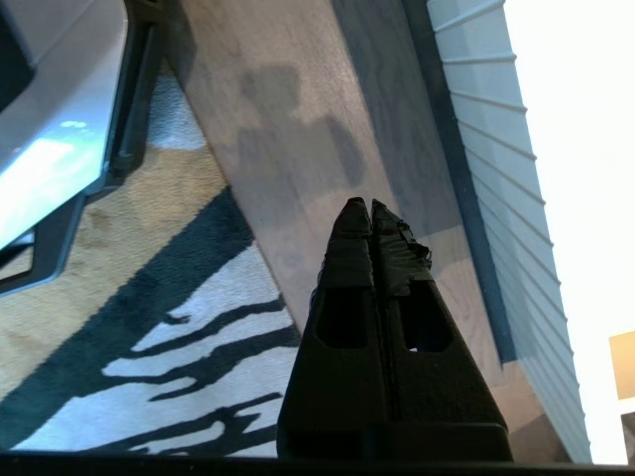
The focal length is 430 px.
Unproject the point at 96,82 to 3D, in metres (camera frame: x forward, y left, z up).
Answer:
(0.353, 0.181, 0.128)

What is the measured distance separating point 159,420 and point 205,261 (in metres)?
0.342

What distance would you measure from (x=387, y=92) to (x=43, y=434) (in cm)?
87.6

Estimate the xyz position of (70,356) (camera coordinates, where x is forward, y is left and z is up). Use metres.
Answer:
(0.752, 0.432, -0.208)

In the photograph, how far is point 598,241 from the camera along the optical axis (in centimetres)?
31.6

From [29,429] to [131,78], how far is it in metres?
0.780

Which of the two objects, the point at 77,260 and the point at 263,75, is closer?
the point at 263,75

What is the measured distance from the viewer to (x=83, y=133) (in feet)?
1.226

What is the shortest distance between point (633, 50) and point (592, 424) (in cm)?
23.1

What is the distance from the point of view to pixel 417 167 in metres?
0.591

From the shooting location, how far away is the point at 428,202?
1.994 feet

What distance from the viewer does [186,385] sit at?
0.753 m

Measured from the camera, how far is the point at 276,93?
0.573 m

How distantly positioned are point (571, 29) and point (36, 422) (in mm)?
1004

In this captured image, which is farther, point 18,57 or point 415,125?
point 415,125

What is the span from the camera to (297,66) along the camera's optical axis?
1.830 ft

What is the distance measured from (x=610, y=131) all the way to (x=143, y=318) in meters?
0.682

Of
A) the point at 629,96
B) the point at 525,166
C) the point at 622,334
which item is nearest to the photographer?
the point at 525,166

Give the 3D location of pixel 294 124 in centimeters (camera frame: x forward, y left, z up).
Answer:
(58.4, 3.2, 15.5)

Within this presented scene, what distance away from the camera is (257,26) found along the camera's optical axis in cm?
54.6

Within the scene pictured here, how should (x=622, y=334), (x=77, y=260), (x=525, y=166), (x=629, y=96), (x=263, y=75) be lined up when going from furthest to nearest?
(x=77, y=260) → (x=263, y=75) → (x=622, y=334) → (x=629, y=96) → (x=525, y=166)

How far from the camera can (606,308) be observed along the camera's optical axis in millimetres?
336

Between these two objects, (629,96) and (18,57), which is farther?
(18,57)
